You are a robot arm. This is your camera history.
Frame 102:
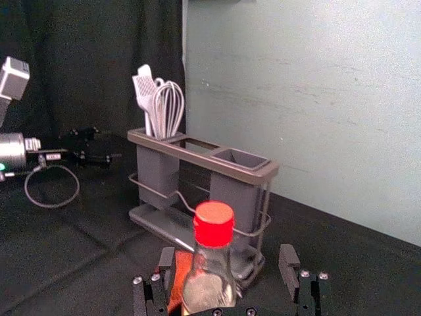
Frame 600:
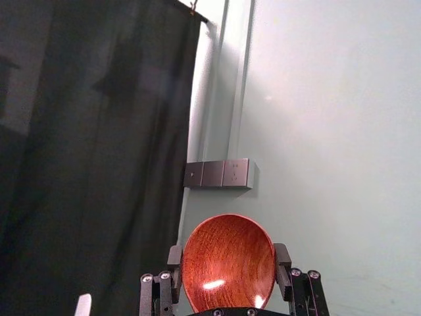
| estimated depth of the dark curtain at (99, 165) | 807 mm |
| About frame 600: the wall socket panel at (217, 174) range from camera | 831 mm |
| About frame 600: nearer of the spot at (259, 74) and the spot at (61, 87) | The spot at (61, 87) |
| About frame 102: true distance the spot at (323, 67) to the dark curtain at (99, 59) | 709 mm |
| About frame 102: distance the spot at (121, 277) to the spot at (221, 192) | 178 mm |
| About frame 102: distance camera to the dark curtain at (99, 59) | 862 mm |
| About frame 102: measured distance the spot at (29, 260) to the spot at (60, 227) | 70 mm |
